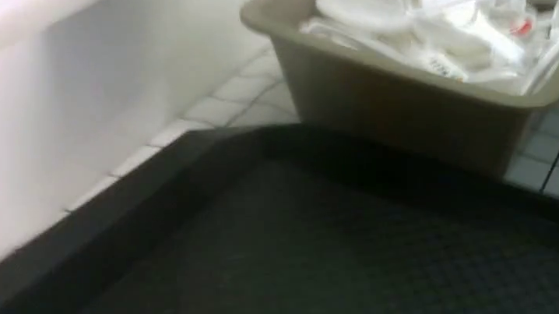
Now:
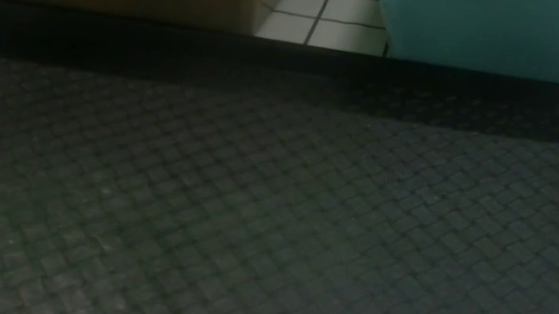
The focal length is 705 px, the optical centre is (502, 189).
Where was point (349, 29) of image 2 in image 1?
out of view
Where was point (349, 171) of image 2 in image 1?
out of view
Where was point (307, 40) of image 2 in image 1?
[544, 185]
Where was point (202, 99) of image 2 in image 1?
[463, 232]
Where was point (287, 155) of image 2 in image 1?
[523, 293]
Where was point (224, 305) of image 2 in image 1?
out of view
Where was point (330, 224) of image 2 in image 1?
out of view
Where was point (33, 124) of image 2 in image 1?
[344, 239]
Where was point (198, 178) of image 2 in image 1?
[456, 305]
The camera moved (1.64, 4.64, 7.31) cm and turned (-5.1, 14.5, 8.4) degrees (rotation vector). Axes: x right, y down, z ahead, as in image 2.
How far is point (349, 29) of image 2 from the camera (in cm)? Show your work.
Same point in image 1: out of view, so can't triangulate
Depth ≈ 43.8 cm
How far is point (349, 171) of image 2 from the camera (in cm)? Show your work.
Same point in image 1: out of view, so can't triangulate
Depth ≈ 33.3 cm
